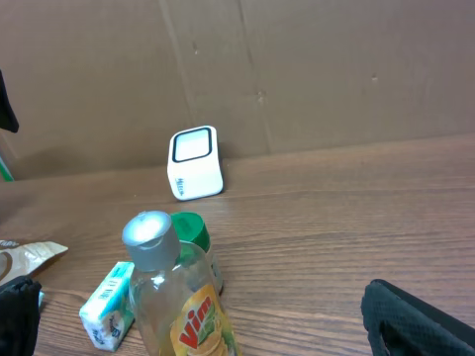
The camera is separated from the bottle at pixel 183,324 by 19.7 centimeters.
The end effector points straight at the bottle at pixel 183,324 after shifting 1.7 centimeters to the left and 9.4 centimeters down.
